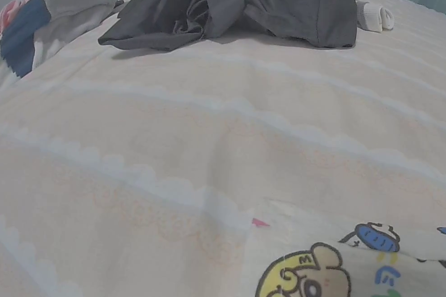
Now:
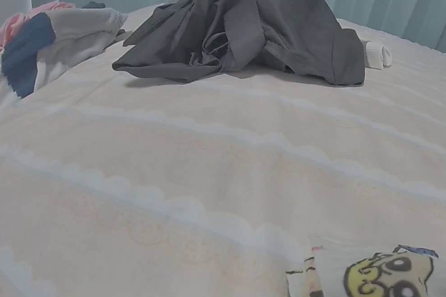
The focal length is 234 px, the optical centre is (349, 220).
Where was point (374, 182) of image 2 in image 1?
[333, 148]
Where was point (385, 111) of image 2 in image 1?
[370, 75]
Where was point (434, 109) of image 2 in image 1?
[430, 75]
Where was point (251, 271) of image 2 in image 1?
[185, 234]
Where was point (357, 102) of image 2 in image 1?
[340, 64]
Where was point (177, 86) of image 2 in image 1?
[159, 56]
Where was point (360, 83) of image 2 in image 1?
[349, 45]
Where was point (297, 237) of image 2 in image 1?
[235, 203]
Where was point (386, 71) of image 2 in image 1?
[385, 35]
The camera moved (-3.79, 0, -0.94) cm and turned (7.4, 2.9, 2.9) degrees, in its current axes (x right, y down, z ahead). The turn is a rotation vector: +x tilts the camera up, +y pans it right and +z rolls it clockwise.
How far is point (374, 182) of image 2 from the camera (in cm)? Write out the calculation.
Same point in image 1: (333, 148)
Lens distortion: small
With the camera's turn undone = (333, 148) rotated by (-7.4, -2.9, -2.9) degrees = (319, 181)
Disparity in x = 319 - 374 = -55 px
Pixels from centre = 319 - 349 = -30 px
Depth = (focal length * move right - pixels from centre * move ahead) / disparity = (234 * (-3.79) - (-30) * (-0.94)) / (-55) = (-886.86 - 28.2) / (-55) = -915.06 / (-55) = 16.6 cm
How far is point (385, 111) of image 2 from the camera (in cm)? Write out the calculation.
Same point in image 1: (370, 75)
Lens distortion: too large to triangulate
Estimated depth ~ 25.0 cm
